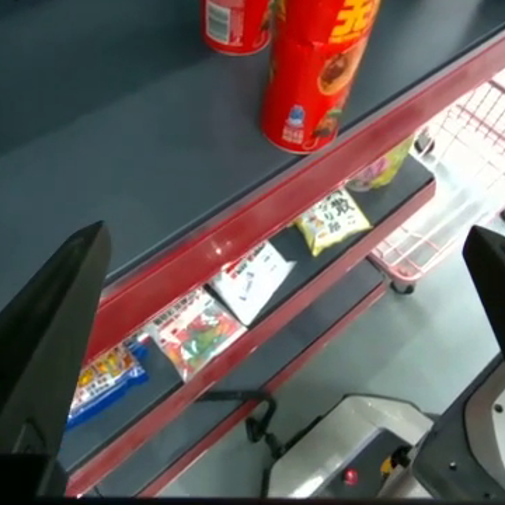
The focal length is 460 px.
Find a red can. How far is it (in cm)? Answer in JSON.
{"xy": [323, 27], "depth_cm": 28.0}
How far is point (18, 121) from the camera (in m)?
0.366
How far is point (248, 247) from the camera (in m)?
0.362
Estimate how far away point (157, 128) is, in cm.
37.4
